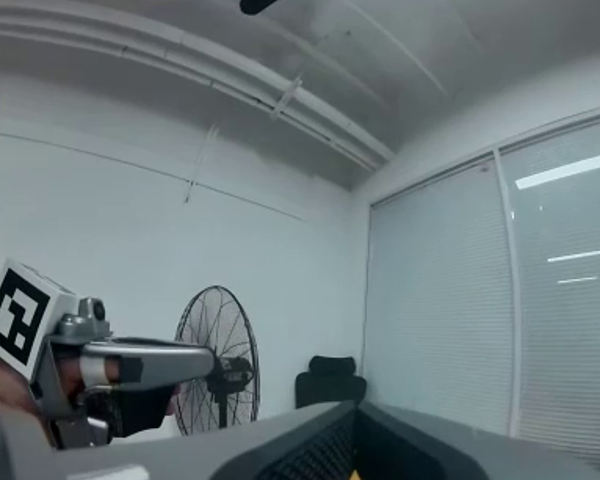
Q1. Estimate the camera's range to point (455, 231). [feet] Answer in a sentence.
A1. That's 4.2 ft.

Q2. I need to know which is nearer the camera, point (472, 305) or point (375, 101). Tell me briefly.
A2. Closer: point (472, 305)

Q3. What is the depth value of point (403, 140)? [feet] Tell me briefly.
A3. Looks like 6.4 ft.

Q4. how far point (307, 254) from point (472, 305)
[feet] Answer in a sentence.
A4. My estimate is 4.3 ft.

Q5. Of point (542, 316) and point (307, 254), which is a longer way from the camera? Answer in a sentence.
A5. I'd go with point (307, 254).

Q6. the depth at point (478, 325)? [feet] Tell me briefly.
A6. Depth: 3.1 ft.

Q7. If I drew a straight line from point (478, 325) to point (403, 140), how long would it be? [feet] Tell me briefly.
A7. Looks like 5.5 ft.

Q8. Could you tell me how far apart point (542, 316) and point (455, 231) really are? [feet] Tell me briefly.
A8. About 2.4 ft, straight-line.

